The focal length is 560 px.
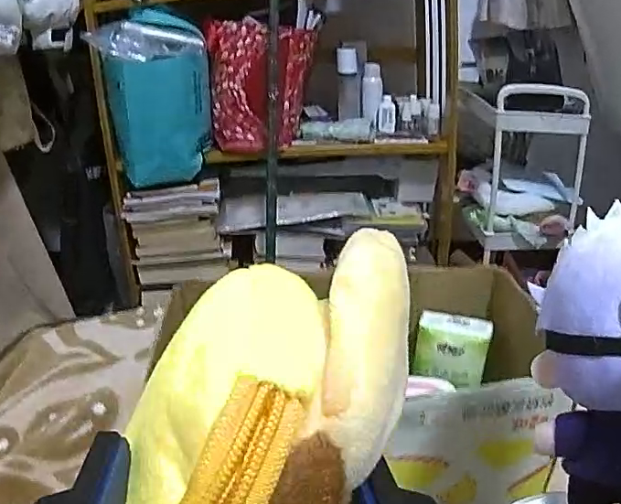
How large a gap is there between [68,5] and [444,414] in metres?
0.90

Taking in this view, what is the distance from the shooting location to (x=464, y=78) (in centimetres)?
121.9

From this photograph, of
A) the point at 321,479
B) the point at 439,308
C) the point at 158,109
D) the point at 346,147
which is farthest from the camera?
the point at 346,147

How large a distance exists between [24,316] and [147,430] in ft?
3.62

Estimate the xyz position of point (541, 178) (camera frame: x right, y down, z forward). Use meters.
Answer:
(0.498, -0.162, 1.135)

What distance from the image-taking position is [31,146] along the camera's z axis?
1.04 m

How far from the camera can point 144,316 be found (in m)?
0.59

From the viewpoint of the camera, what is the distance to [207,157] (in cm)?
107.3

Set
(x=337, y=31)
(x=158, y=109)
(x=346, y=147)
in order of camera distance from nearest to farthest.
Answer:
1. (x=158, y=109)
2. (x=346, y=147)
3. (x=337, y=31)

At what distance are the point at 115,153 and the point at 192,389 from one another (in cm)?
103.4

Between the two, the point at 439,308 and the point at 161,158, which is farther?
the point at 161,158

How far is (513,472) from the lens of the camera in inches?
12.18

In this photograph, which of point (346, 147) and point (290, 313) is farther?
point (346, 147)

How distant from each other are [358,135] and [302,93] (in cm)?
13.9

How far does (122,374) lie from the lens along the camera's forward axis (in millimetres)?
487

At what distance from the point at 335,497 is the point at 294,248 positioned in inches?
43.53

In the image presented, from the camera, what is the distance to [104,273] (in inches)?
46.29

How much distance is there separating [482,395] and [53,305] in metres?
0.99

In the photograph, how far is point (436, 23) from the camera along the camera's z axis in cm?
119.6

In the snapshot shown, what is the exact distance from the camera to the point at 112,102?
98.3 centimetres

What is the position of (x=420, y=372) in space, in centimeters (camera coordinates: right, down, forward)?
(8.2, 8.7, 40.5)

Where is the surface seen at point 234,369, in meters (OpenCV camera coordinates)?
(-0.012, 0.020, 0.092)

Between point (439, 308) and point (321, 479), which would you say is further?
point (439, 308)
